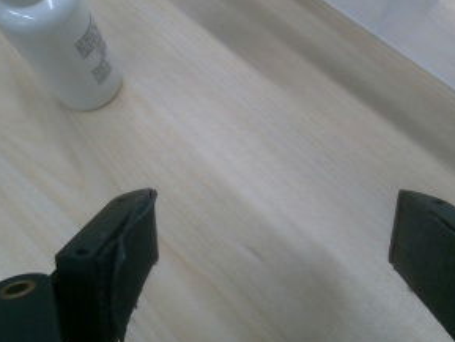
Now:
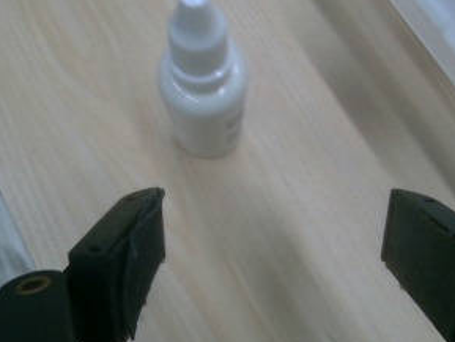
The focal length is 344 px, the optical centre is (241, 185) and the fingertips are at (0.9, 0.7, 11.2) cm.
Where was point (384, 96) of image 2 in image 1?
[256, 21]
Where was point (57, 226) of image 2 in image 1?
out of view
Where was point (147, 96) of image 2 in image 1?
[26, 73]
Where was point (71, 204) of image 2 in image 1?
out of view
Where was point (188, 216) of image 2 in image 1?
[81, 167]
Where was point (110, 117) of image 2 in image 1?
out of view
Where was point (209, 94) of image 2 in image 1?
[38, 5]
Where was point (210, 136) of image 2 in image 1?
[70, 71]
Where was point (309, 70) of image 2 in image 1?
[178, 15]
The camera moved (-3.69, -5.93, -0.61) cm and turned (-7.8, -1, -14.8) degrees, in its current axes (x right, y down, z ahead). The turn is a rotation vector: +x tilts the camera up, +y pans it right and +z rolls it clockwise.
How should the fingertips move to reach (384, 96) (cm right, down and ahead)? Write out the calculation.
Match in image 1: (256, 21)
Lens distortion: small
Without the rotation = (256, 21) rotated by (7.8, 1, 14.8) degrees = (314, -30)
Shift in y = -30 - 96 = -126 px
Pixels from centre = -30 - 185 = -215 px
Depth = (focal length * move down - pixels from centre * move ahead) / shift = (344 * (-5.93) - (-215) * (-0.61)) / (-126) = (-2039.92 - 131.15) / (-126) = -2171.07 / (-126) = 17.2 cm
Right of the camera = (x - centre x) * depth / focal length = (384 - 241) * 17.2 / 344 = 7.1 cm
Down from the camera = (y - centre y) * depth / focal length = (96 - 185) * 17.2 / 344 = -4.5 cm
From the fingertips = (right, down, depth) - fingertips = (7.1, -4.5, 17.2) - (0.9, 0.7, 11.2) = (6.2, -5.2, 6.0) cm
Is that point where the fingertips would close? no
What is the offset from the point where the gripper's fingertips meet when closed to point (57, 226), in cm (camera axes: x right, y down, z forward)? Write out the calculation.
Match in image 1: out of view, so can't triangulate
Depth by eye ~ 14.9 cm
Right of the camera = (x - centre x) * depth / focal length = (57 - 241) * 14.9 / 344 = -8.0 cm
Down from the camera = (y - centre y) * depth / focal length = (226 - 185) * 14.9 / 344 = 1.8 cm
From the fingertips = (right, down, depth) - fingertips = (-8.0, 1.8, 14.9) - (0.9, 0.7, 11.2) = (-8.9, 1.1, 3.7) cm
Is that point where the fingertips would close? no
